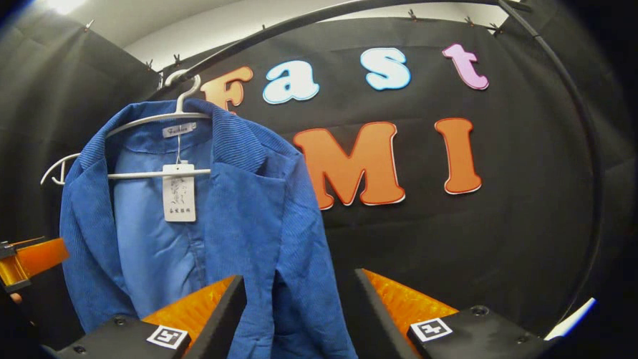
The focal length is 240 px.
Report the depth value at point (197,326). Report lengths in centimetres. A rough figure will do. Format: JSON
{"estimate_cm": 7}

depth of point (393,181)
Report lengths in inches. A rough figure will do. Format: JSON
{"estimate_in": 31}

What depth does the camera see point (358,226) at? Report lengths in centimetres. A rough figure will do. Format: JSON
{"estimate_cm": 80}

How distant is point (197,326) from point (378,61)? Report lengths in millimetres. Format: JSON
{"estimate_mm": 1006}

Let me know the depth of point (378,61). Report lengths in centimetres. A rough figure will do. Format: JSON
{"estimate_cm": 80}

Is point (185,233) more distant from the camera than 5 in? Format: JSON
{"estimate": true}

